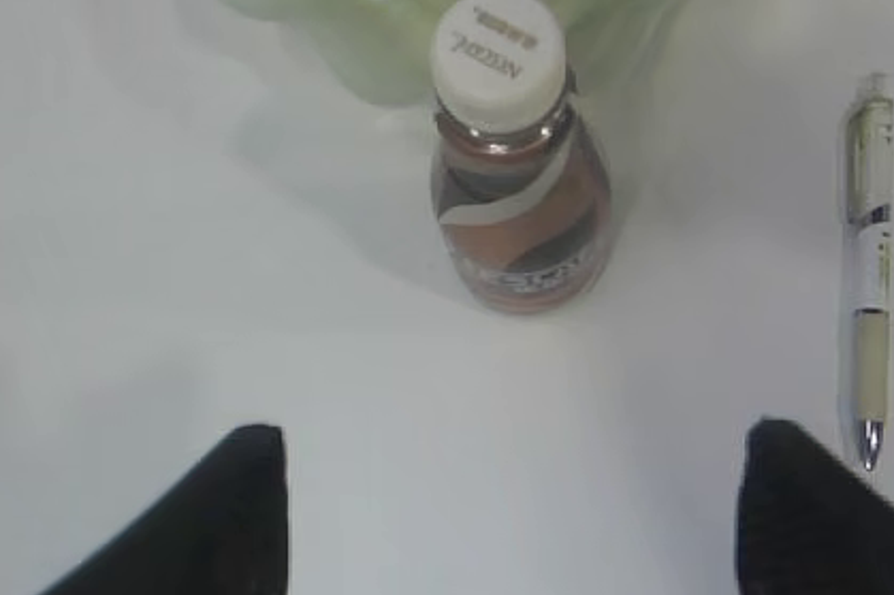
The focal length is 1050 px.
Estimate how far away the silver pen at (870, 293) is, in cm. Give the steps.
True span ~ 15.0 cm
Edges: (870, 77), (870, 470)
Span in pixels = 470 - 77 = 393 px
Depth = focal length * true span / span in pixels = 1050 * 15.0 / 393 = 40.1 cm
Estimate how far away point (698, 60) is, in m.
0.419
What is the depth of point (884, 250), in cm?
37.9
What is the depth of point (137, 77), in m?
0.435
